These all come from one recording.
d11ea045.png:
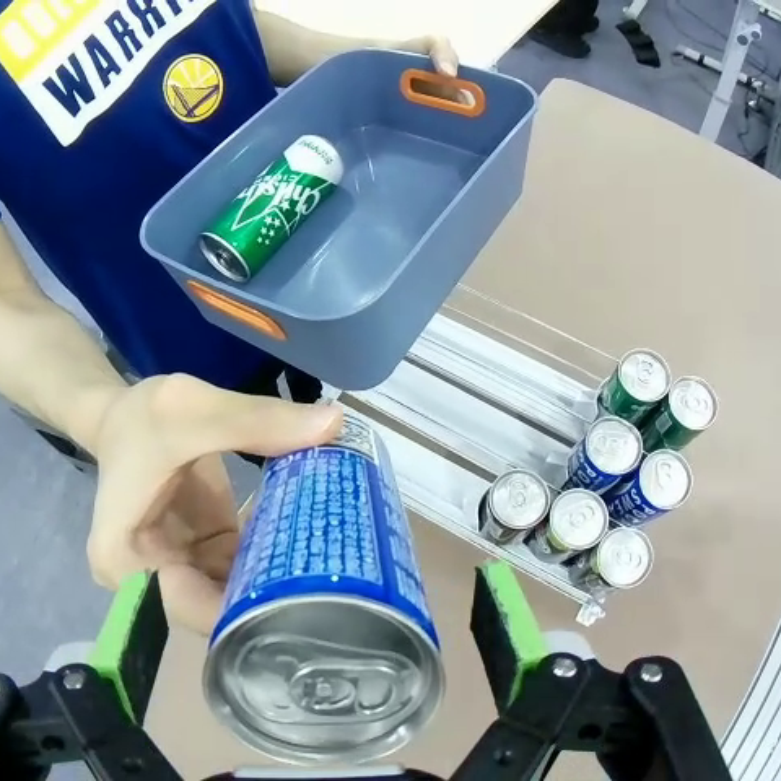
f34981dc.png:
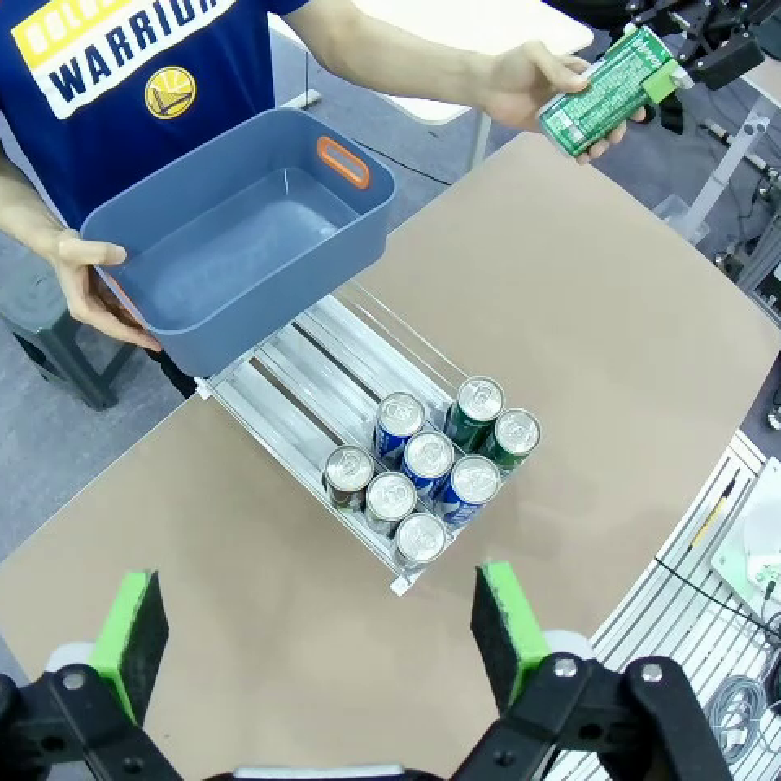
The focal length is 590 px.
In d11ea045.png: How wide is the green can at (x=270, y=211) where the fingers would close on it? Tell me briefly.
Around 0.050 meters, I'd say.

